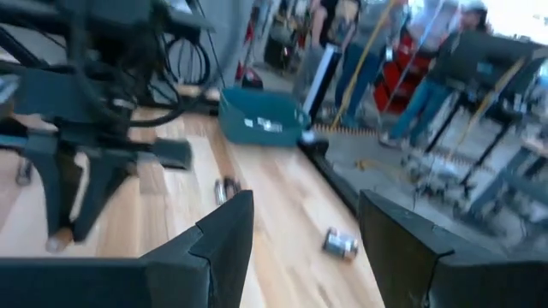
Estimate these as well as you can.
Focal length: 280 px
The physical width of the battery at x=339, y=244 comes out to five centimetres.
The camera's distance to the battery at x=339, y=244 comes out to forty-two centimetres.
